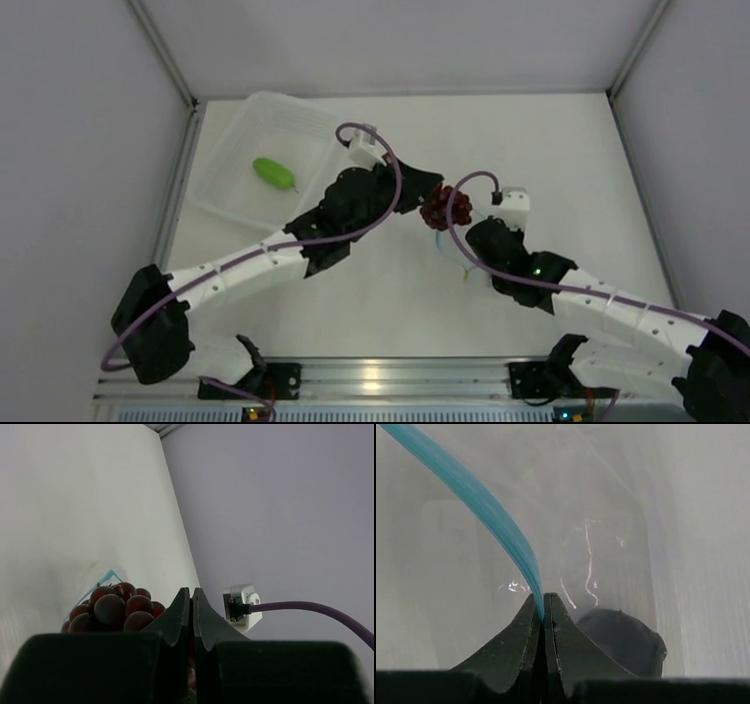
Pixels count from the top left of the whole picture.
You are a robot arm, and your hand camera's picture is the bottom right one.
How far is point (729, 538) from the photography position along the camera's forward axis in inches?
9.97

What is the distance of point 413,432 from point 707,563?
0.706 feet

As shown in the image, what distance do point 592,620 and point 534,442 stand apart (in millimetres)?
123

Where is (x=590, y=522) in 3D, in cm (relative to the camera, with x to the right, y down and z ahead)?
(1.8, -2.7, 24.7)

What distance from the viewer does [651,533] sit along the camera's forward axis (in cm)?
25.1

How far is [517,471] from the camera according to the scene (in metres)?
0.246

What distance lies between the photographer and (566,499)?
0.809ft

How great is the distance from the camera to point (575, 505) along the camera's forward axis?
0.247 meters

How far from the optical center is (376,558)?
0.796ft

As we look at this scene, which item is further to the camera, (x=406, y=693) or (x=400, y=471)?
(x=400, y=471)

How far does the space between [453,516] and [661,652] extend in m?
0.161

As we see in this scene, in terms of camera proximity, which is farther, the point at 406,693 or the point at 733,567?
the point at 733,567

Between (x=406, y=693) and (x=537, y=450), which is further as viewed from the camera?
(x=537, y=450)

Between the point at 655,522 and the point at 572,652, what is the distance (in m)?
0.178

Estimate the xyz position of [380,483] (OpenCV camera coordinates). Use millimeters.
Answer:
(-123, -54, 245)

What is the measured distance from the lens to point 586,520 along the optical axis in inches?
9.73

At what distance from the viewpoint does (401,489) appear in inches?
9.65

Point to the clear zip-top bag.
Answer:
(486, 519)
